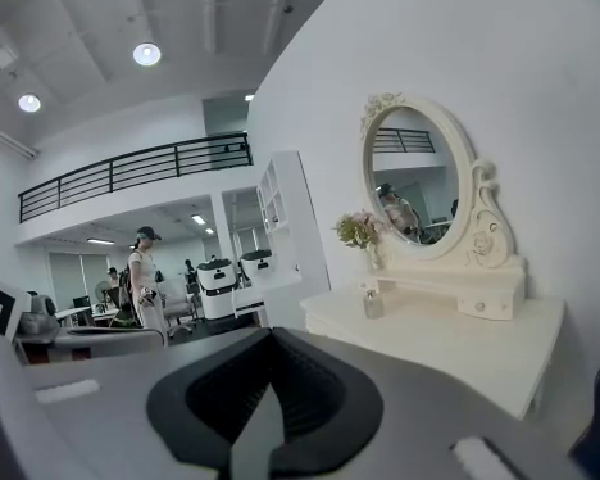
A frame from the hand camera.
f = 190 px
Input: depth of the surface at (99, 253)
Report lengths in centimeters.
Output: Roughly 401.2 centimeters.
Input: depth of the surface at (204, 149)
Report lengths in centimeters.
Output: Roughly 332.2 centimeters.
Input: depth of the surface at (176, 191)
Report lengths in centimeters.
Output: Roughly 306.4 centimeters.
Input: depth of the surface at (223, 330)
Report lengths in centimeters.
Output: Roughly 237.2 centimeters.
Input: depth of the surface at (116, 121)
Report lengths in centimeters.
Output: Roughly 266.8 centimeters.
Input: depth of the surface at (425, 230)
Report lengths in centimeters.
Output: Roughly 72.1 centimeters.
